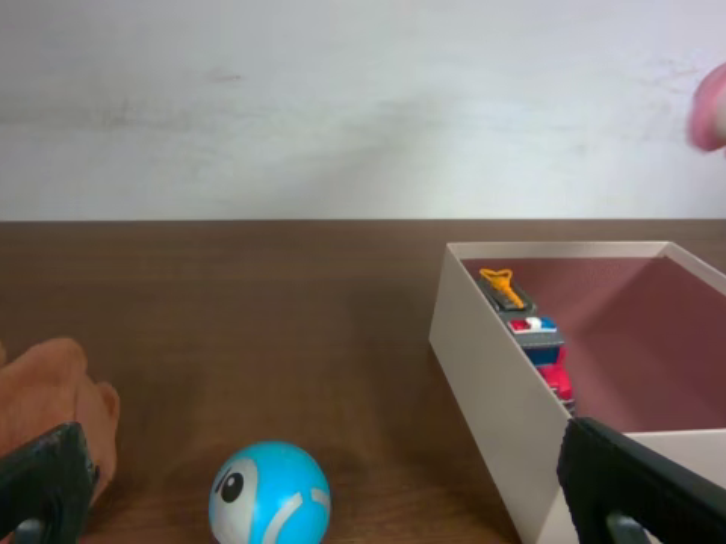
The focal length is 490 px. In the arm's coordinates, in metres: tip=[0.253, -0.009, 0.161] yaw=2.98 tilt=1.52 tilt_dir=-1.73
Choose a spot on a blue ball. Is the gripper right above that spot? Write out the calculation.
Blue ball: at (271, 488)
Going straight down, the gripper lands: below the picture
Gap right in the picture ≈ -0.020 m
Gap up in the picture ≈ 0.078 m
Picture right, in the arm's axes = (cos(yaw), sin(yaw)) = (cos(2.98), sin(2.98)) = (-0.987, 0.161)
Picture up, in the arm's axes = (-sin(yaw), cos(yaw)) = (-0.161, -0.987)
Move = gap right × picture right + gap up × picture up = -0.020 × (-0.987, 0.161) + 0.078 × (-0.161, -0.987) = (0.007, -0.080) m
Goal = tip + move = (0.253, -0.009) + (0.007, -0.080) = (0.260, -0.089) m
Distance to move = √(0.007² + (-0.080)²) = 0.080 m
Lined up (within 0.02 m)? 0.080 ≥ 0.02, so no
